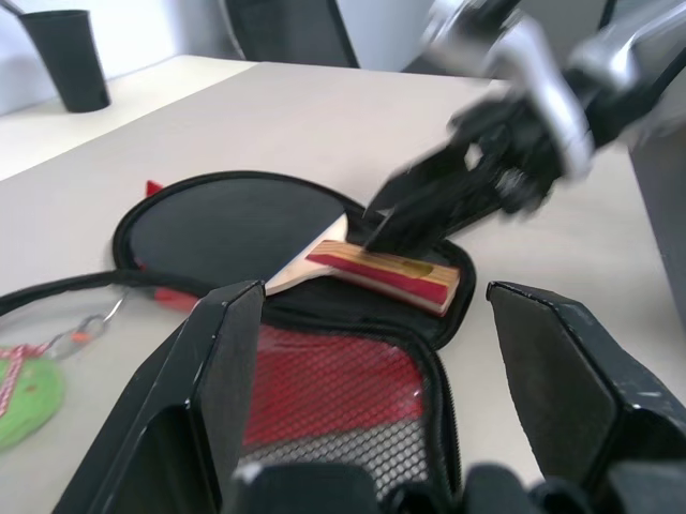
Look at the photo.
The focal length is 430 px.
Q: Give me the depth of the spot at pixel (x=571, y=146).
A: about 20.3 cm
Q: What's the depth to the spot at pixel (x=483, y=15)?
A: about 20.2 cm
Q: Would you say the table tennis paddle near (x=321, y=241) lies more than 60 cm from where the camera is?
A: no
